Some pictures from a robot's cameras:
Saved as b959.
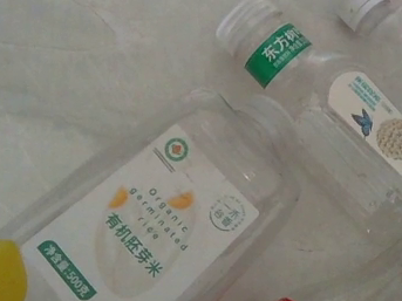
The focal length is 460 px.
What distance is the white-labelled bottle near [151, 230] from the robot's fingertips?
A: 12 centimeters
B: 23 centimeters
A: 12 centimeters
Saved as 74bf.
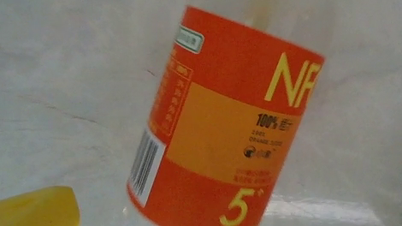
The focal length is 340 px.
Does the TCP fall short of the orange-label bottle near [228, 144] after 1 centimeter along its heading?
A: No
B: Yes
B: Yes
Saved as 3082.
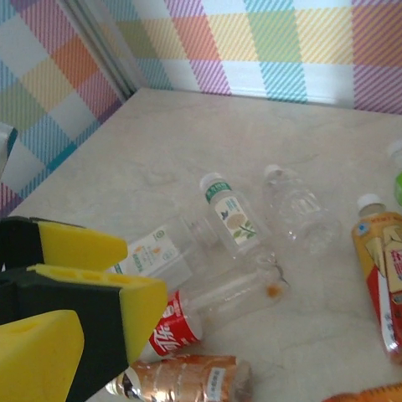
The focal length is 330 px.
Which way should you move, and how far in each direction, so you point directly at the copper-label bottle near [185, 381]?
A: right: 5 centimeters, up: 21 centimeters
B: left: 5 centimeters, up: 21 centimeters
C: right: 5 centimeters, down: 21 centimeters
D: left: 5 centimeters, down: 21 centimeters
D: left: 5 centimeters, down: 21 centimeters
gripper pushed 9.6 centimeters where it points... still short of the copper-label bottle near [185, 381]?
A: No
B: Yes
B: Yes
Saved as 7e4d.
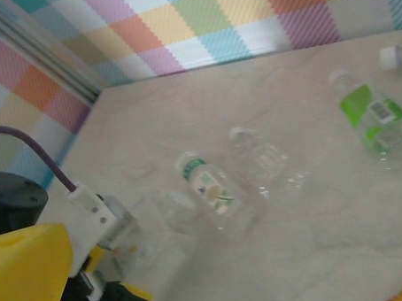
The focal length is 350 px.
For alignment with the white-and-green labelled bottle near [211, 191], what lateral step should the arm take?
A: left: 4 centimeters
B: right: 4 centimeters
A: left: 4 centimeters
